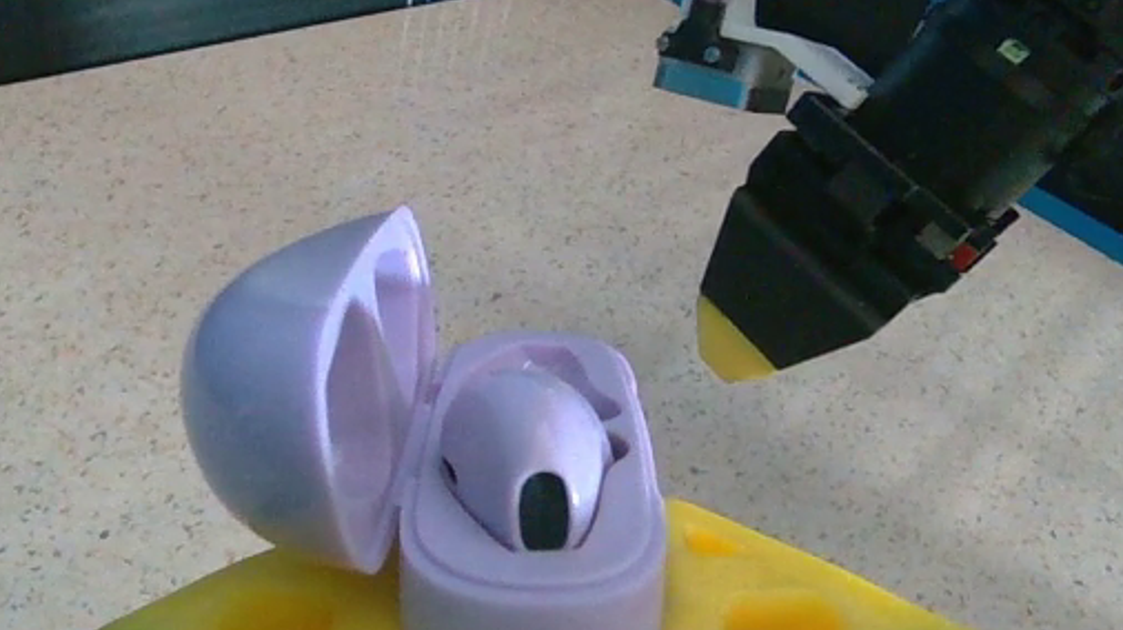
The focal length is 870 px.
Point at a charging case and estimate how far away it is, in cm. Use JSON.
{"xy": [320, 382], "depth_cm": 5.8}
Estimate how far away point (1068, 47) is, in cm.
23.5
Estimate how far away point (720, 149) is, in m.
0.592
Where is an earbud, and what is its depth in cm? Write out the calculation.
Location: (527, 453)
Opposite edges: (527, 367), (527, 549)
Size in pixels = 549 - 367 = 182 px
Actual size ~ 1.4 cm
Distance = focal length * actual size / size in pixels = 870 * 1.4 / 182 = 6.7 cm
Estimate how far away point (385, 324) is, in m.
0.085
